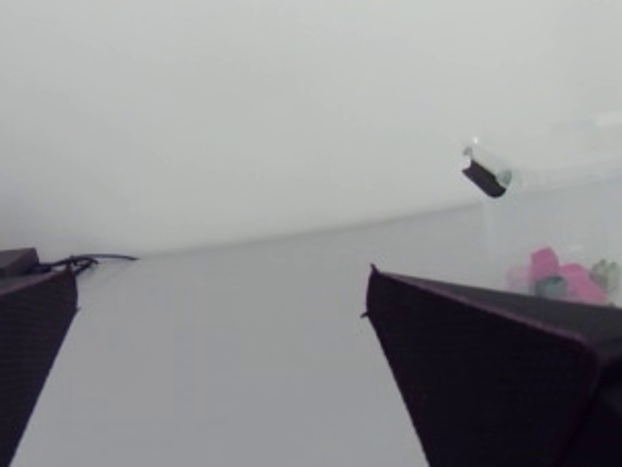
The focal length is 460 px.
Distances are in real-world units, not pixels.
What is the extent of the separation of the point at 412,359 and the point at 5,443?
0.261ft

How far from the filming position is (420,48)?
73.1 centimetres

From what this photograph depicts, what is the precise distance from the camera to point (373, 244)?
71.8 centimetres

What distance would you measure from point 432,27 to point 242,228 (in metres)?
0.483

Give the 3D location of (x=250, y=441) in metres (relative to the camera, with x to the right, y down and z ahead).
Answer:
(-0.041, 0.166, 0.342)

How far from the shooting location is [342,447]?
324mm

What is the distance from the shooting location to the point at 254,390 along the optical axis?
16.10 inches

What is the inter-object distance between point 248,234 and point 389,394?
0.492 meters

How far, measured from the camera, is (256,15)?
2.301ft

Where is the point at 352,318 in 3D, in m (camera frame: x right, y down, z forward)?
(0.049, 0.096, 0.516)

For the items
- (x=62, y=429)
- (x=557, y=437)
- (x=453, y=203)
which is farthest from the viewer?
(x=453, y=203)

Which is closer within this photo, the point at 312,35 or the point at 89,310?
the point at 89,310

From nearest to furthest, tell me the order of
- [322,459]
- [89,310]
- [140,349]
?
[322,459] → [140,349] → [89,310]

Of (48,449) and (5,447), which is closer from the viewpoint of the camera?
(5,447)

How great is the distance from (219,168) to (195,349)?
375 mm

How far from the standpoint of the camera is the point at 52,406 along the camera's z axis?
388 millimetres

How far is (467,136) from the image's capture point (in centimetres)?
77.9

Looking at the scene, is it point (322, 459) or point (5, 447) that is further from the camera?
point (322, 459)

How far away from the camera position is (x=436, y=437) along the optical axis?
0.268 ft

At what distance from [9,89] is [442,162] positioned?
81.7 cm

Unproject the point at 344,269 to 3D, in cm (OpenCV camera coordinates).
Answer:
(4.8, 5.1, 65.2)

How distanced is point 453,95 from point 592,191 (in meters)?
0.515

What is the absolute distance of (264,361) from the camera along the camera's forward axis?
454mm
